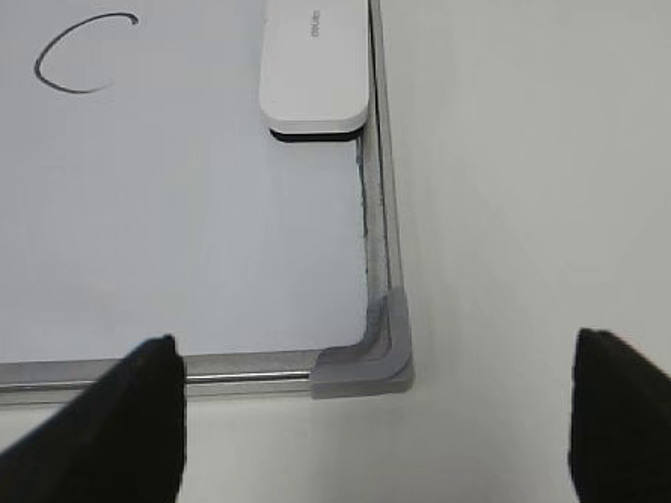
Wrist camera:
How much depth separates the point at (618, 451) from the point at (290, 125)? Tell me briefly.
Approximately 11.6 in.
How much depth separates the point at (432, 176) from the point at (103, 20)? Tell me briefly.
Approximately 3.1 in.
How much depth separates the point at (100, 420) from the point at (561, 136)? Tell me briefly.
Approximately 12.4 in.
